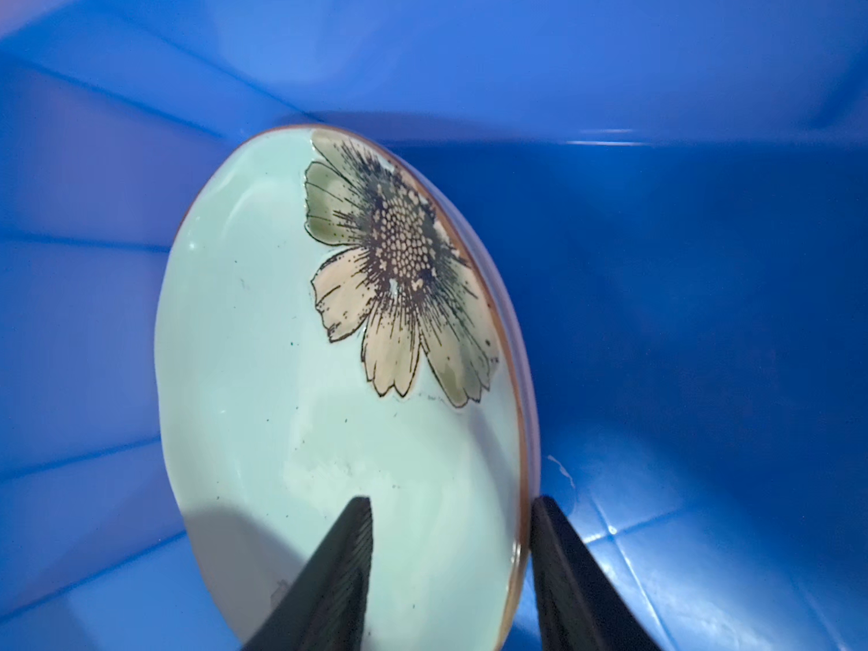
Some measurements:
Would a straight-line move of 10 cm from the gripper's fingertips be enough to reach the bin @ x=82, y=202? Reply YES or NO. NO
For a robot that picked up the bin @ x=82, y=202, which way would it carry it to reach the plate @ x=274, y=352, left or right in the frame? right
In the image, going from the plate @ x=274, y=352 to the bin @ x=82, y=202, is the direction up or down? up
